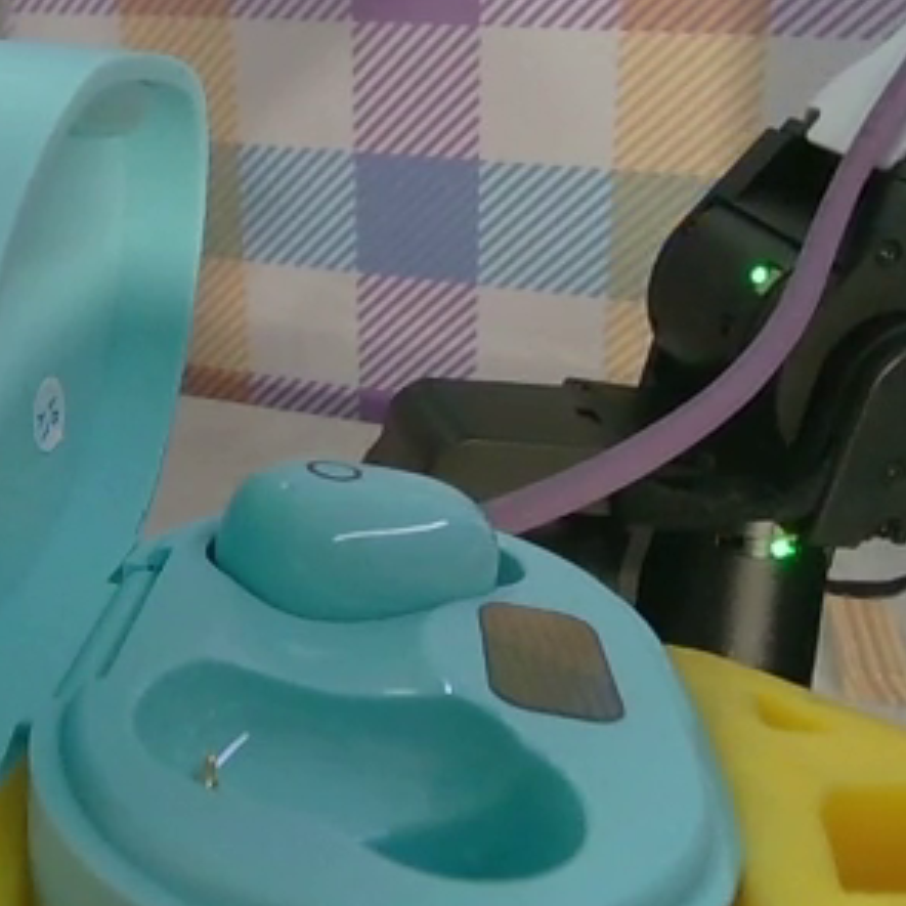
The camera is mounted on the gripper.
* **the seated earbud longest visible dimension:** 20mm.
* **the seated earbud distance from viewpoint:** 80mm.
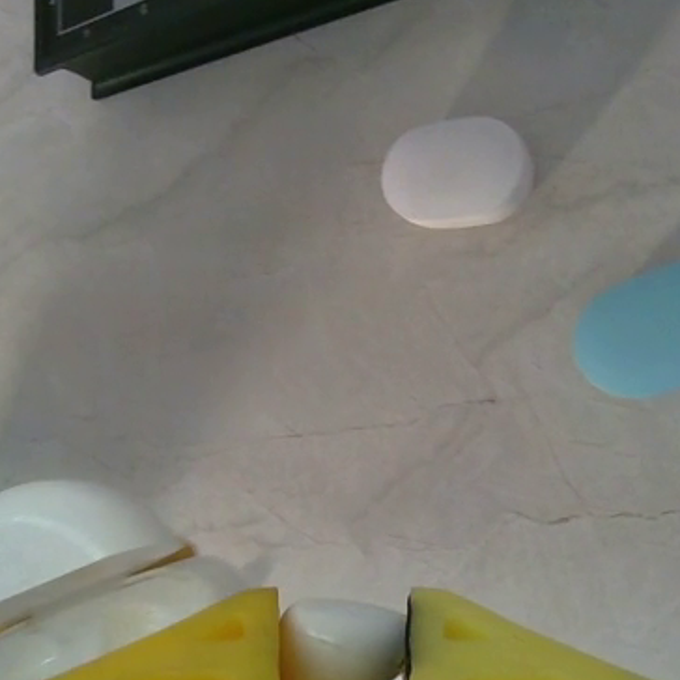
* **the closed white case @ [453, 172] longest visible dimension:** 61mm.
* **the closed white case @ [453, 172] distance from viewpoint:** 287mm.
